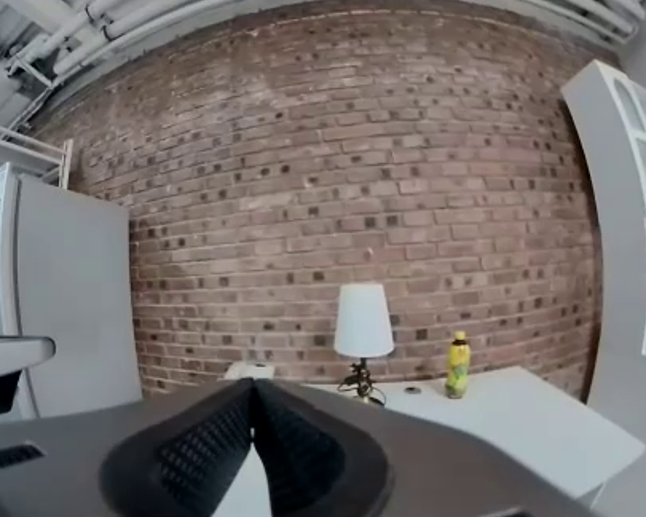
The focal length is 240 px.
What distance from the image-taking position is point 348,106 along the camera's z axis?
0.897m

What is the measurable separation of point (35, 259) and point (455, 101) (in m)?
1.625

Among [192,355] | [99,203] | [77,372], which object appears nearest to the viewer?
[77,372]

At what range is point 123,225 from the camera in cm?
76.9

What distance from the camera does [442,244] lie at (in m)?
0.883

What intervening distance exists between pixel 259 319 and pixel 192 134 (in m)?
0.854

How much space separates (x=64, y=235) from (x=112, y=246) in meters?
0.224

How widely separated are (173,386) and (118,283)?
52.4cm

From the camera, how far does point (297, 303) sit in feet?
2.852

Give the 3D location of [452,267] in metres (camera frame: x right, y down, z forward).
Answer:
(0.477, 0.031, 0.881)

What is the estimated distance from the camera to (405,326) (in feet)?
2.858

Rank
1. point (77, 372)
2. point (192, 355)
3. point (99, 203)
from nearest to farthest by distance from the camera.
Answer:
1. point (77, 372)
2. point (99, 203)
3. point (192, 355)

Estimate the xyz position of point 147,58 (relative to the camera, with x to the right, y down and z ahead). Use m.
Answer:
(-0.942, -1.206, 0.910)

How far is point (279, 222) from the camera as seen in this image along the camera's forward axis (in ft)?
2.870

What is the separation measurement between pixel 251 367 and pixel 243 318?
19.1 centimetres

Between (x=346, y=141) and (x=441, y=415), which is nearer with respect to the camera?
(x=441, y=415)

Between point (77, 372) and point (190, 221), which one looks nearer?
point (77, 372)

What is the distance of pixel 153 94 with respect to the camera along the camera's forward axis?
89.5 centimetres

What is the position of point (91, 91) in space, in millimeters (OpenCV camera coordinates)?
(-1420, -1131, 904)

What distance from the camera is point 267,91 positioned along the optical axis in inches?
35.27

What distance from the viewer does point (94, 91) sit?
2.960 ft

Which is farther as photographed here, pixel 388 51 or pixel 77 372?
pixel 388 51

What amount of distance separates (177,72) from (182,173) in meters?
0.616
